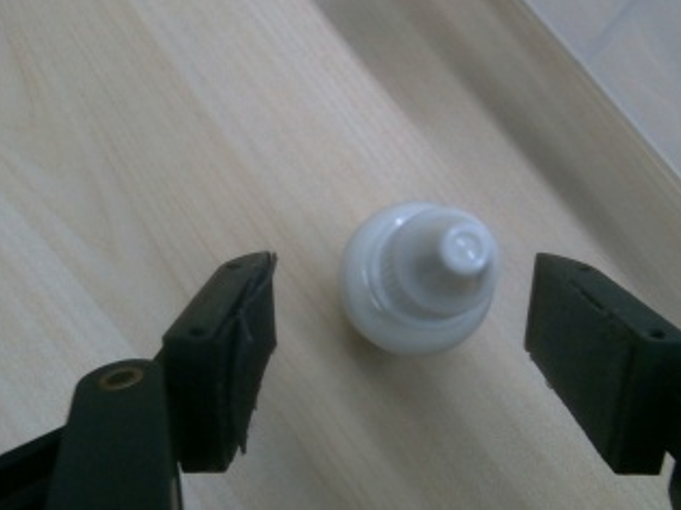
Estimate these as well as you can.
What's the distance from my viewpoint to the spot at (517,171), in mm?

145mm.

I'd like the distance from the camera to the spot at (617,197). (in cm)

14.4cm.

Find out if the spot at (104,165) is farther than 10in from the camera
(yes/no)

No.

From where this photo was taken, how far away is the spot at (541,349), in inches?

3.7in.

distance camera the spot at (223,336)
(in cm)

6.9cm.

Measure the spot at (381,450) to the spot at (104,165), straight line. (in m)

0.118m.

